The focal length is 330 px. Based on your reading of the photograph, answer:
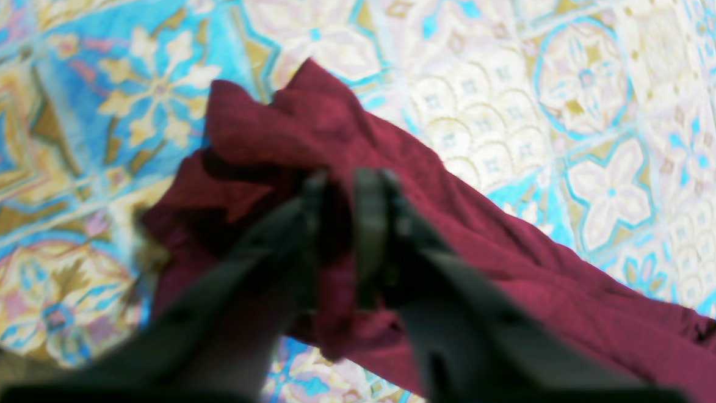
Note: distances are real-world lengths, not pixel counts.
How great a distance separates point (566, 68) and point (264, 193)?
0.23 metres

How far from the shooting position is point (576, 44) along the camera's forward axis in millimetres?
243

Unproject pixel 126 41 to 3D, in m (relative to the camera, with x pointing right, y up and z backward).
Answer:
(-0.121, 0.083, -0.172)

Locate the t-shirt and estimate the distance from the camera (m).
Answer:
(503,244), 0.222 m

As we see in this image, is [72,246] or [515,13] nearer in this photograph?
[72,246]

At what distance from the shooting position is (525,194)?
0.23 meters

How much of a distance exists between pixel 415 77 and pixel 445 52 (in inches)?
1.08

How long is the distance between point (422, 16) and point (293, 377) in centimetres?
23.7

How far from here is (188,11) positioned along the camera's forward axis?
0.587ft

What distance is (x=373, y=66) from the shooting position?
0.672 ft

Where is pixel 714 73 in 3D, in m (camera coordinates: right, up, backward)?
(0.297, 0.107, -0.280)

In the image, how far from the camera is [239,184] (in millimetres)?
162

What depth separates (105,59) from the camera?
17.0 centimetres

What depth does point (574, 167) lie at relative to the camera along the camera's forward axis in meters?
0.24

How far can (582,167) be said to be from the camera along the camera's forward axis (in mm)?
247

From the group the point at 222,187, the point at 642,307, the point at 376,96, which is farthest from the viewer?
the point at 642,307

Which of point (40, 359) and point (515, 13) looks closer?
point (40, 359)

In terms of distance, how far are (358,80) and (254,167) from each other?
0.282 feet
